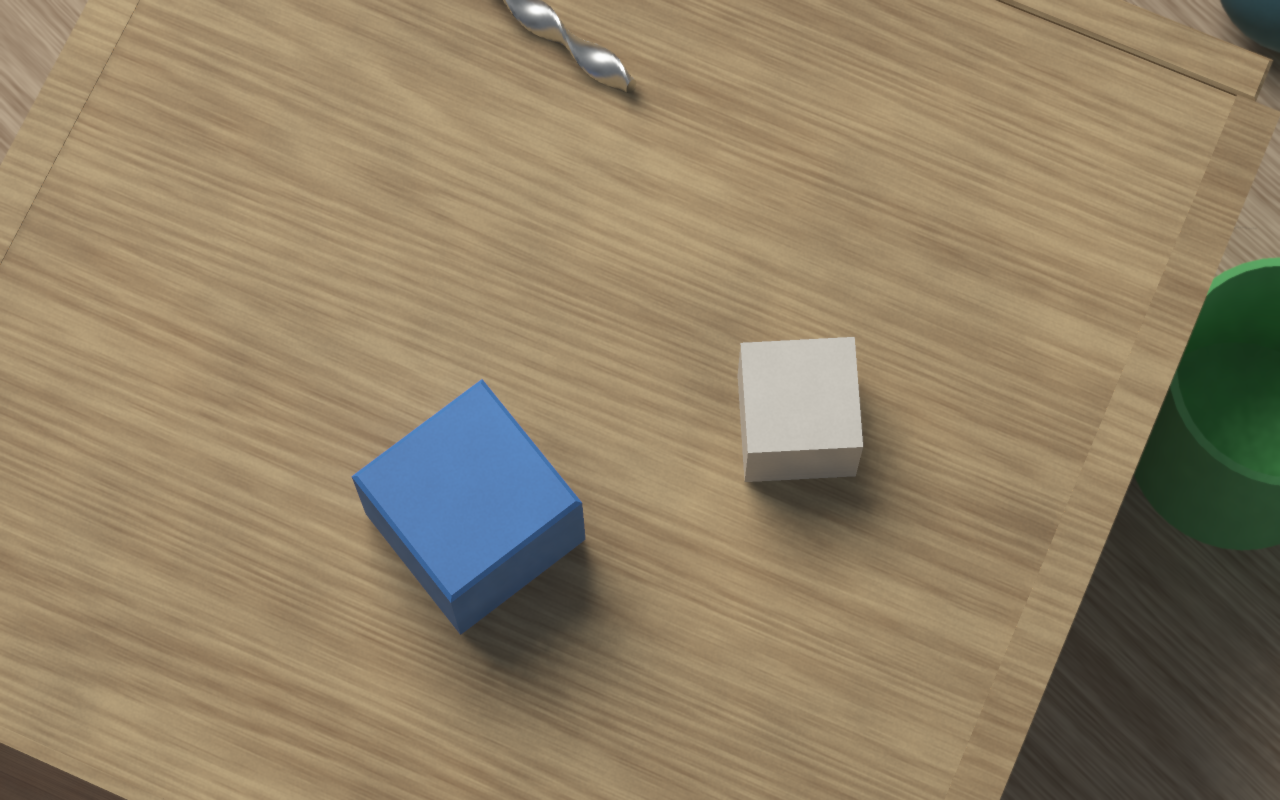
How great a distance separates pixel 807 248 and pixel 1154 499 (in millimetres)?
310

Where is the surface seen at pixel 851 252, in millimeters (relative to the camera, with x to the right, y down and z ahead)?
(59, -41, 841)

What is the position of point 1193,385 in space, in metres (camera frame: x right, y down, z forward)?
(0.205, -0.005, 1.122)

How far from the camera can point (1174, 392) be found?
1.03m

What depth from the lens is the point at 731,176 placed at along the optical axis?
2.779 ft

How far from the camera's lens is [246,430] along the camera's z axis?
2.714 feet

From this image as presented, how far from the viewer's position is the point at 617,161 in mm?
849

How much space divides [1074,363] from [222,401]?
0.767 feet

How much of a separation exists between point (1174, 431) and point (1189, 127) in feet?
0.69

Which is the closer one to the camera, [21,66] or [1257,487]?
[1257,487]

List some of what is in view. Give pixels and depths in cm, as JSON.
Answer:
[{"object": "block", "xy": [471, 506], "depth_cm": 77.7}]

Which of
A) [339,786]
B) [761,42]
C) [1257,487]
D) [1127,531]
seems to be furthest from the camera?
[1127,531]

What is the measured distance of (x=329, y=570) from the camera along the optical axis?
32.13 inches

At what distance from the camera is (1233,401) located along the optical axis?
1.12m

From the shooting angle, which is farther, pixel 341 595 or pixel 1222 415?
pixel 1222 415

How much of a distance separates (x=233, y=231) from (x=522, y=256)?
81 millimetres

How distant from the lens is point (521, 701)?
2.644 ft

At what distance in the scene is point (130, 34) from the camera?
860mm
